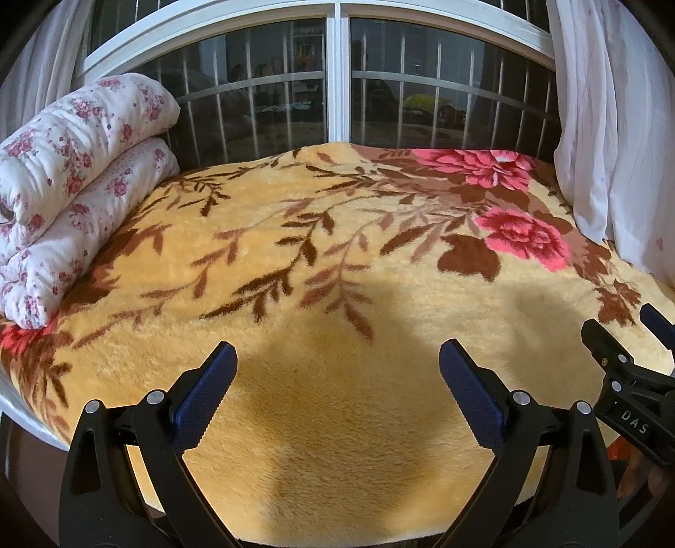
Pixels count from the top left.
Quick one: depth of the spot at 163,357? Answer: 6.9 inches
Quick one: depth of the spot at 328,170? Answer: 19.9 inches
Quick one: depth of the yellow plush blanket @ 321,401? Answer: 6.3 inches
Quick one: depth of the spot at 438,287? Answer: 10.7 inches
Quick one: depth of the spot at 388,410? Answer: 5.9 inches
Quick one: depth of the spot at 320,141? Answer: 27.8 inches
